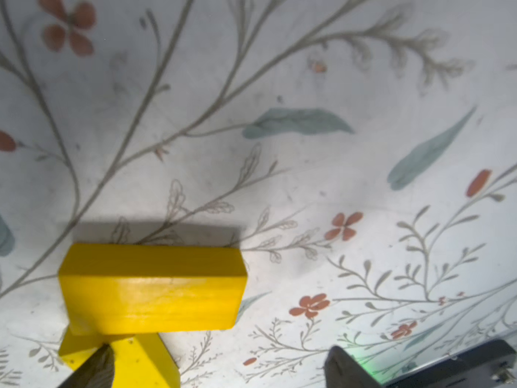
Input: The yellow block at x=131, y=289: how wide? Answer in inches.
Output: 1.2 in.
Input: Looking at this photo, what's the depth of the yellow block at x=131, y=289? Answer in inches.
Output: 3.2 in.
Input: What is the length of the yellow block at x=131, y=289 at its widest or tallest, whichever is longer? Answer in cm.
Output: 5.9 cm.
